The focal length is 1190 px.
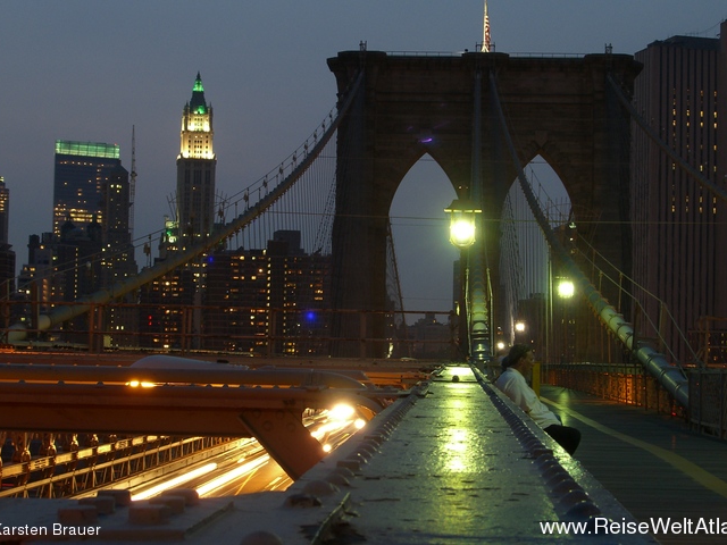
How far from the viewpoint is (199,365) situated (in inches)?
468

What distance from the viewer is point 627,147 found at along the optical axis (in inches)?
1815

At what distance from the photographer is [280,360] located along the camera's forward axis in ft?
79.0

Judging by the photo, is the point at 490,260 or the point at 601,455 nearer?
the point at 601,455

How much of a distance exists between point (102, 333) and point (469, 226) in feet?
23.8

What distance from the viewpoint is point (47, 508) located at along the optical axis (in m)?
2.23

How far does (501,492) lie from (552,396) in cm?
2390

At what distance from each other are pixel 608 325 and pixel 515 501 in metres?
23.5

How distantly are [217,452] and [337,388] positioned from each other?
12286 millimetres

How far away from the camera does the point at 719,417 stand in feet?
46.2

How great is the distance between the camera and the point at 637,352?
2164 cm

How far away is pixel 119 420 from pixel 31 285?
20.6m

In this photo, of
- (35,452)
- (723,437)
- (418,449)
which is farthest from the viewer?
(35,452)

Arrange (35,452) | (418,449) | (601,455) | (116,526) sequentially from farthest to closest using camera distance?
(35,452) > (601,455) > (418,449) > (116,526)

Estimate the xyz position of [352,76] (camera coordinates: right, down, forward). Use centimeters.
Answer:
(-42, -759, 4591)

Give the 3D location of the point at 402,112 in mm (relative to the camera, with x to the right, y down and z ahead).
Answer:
(1519, -6182, 45891)

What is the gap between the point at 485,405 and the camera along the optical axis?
5.73 m

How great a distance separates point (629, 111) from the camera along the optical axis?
44.4 m

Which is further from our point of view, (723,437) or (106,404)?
(723,437)

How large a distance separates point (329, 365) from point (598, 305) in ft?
22.9

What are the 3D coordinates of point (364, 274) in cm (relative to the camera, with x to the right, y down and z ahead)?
(2, 6, 4369)

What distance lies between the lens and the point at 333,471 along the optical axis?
2.68 meters
